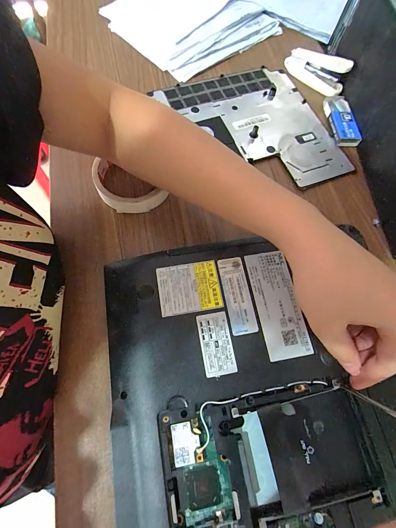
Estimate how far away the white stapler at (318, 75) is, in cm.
35.6
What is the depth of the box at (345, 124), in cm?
34.1
